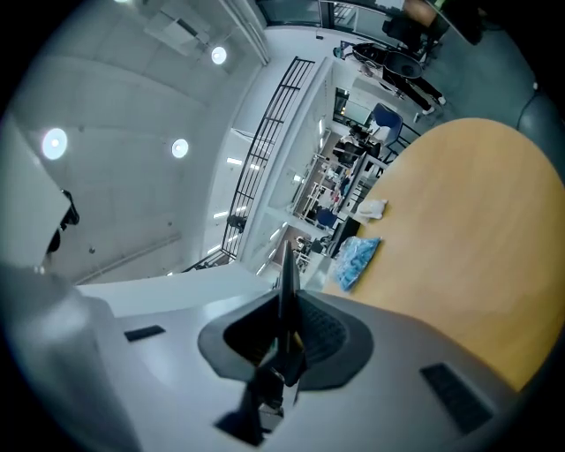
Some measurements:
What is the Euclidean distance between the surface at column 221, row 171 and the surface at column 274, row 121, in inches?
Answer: approximately 108.7 inches
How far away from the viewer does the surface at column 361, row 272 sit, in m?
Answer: approximately 0.466 meters
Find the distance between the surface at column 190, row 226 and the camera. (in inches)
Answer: approximately 184.0 inches
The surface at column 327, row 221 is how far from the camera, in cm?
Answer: approximately 337.5 centimeters
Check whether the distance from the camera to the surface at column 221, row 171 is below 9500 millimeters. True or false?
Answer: true
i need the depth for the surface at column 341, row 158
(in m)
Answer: approximately 2.556 meters
